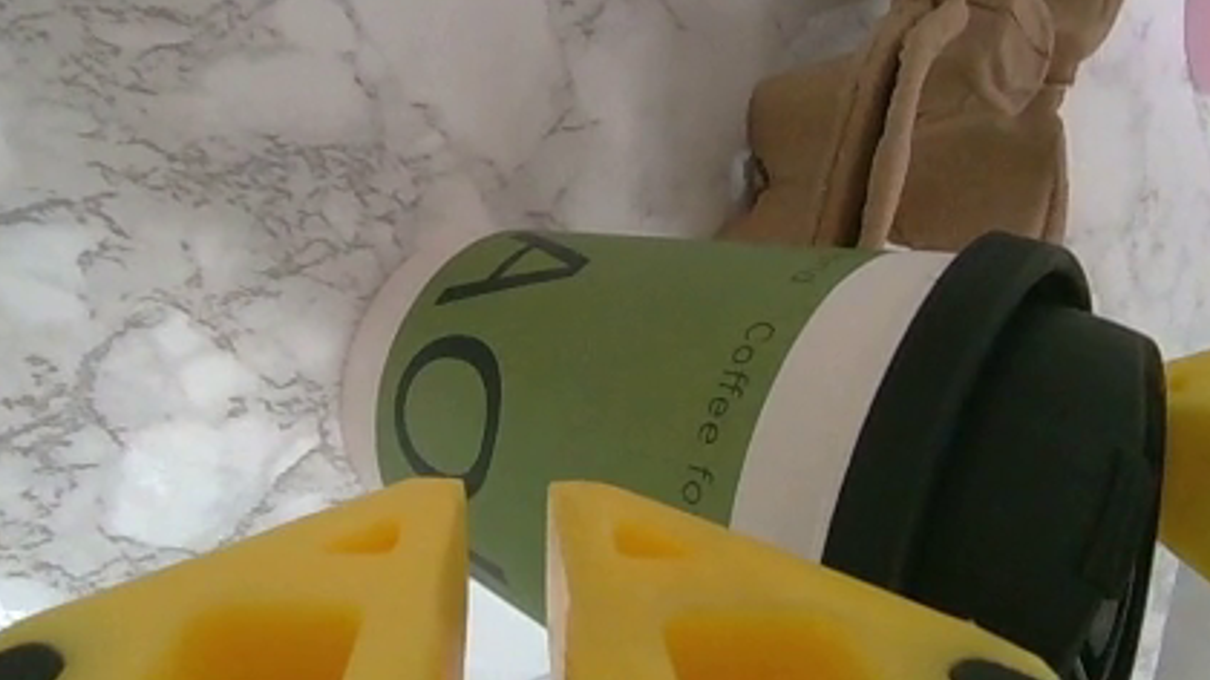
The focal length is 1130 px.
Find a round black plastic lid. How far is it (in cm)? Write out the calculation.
Location: (1006, 465)
Edges: (874, 401), (1157, 514)
Apparent size = √((1157 − 874)² + (514 − 401)²) = 305 px
Real size ≈ 3.6 cm
Depth = focal length × real size / apparent size = 1130 × 3.6 / 305 = 13.3 cm
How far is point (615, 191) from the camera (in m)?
0.265
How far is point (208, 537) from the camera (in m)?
0.198
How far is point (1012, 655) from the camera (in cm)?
6.5
